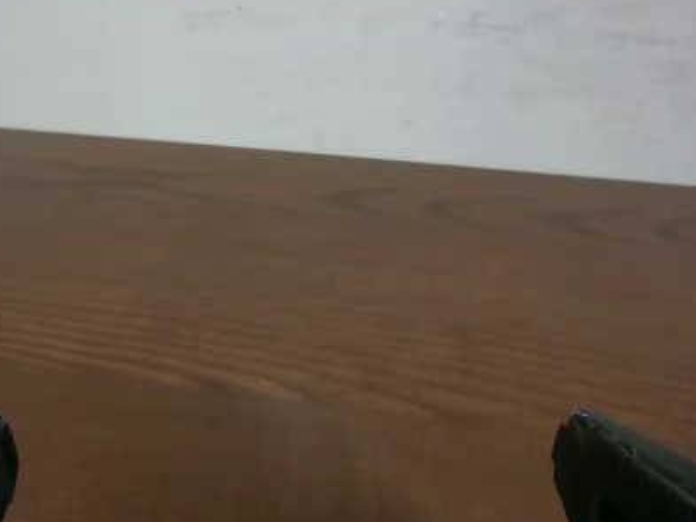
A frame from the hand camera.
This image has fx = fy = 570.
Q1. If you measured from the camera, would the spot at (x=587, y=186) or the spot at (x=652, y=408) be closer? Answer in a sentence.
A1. That's the spot at (x=652, y=408).

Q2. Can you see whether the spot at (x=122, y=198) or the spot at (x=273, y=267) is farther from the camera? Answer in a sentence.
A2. I think the spot at (x=122, y=198).

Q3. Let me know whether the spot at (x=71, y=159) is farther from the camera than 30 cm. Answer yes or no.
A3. yes

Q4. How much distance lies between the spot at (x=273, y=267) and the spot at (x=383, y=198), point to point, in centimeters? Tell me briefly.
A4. About 15.4 cm.

